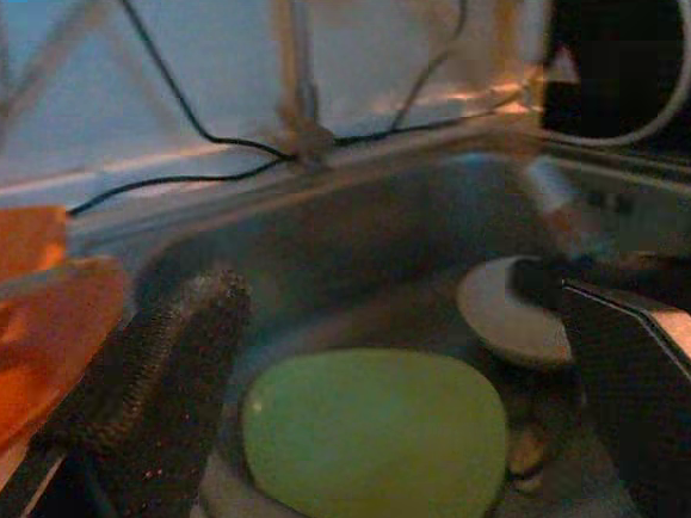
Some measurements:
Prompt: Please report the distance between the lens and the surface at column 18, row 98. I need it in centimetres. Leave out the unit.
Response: 40.6

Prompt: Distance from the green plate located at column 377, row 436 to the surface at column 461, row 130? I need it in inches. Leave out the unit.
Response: 16.4

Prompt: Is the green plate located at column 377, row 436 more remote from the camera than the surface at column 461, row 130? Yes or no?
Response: No.

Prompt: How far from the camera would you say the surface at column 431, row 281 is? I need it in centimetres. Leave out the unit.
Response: 60.4

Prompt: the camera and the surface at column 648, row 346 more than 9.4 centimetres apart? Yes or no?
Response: No.

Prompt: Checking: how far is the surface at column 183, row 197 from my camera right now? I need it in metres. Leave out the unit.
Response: 0.488

